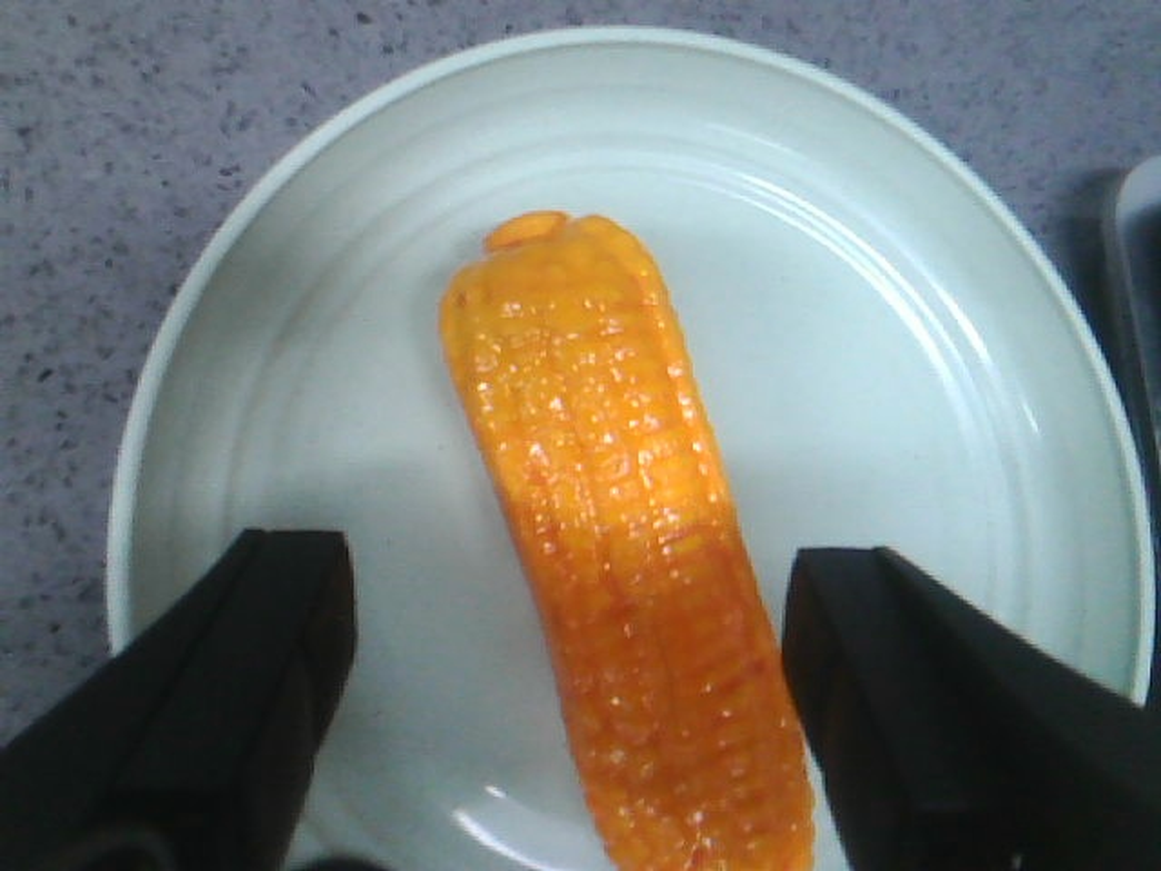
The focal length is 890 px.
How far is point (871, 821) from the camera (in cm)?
8.1
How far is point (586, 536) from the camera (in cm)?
14.5
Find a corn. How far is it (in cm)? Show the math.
Position in the image: (570, 367)
Endpoints: (531, 584), (735, 519)
Apparent size = sqrt((735 - 531)^2 + (584 - 519)^2) = 214 px
Real size ≈ 3.6 cm
Distance = focal length * real size / apparent size = 890 * 3.6 / 214 = 15.0 cm
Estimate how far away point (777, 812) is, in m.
0.14
